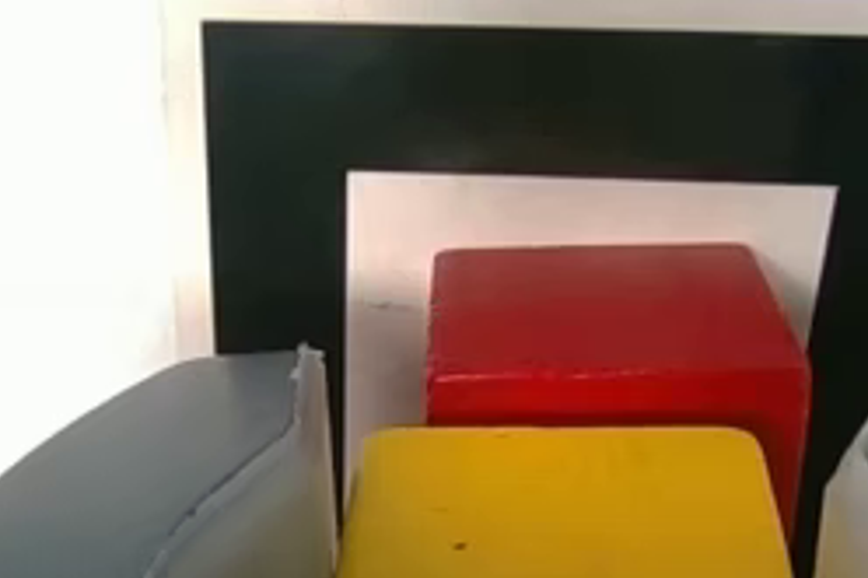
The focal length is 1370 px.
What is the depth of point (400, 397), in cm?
19.0
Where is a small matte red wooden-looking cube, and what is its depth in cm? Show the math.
Location: (652, 334)
Edge pixels: (427, 346), (806, 393)
Size in the image = √((806 − 427)² + (393 − 346)²) = 382 px
Actual size ≈ 4.0 cm
Depth = focal length × actual size / size in the image = 1370 × 4.0 / 382 = 14.3 cm
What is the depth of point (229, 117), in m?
0.173
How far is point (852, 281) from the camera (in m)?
0.176
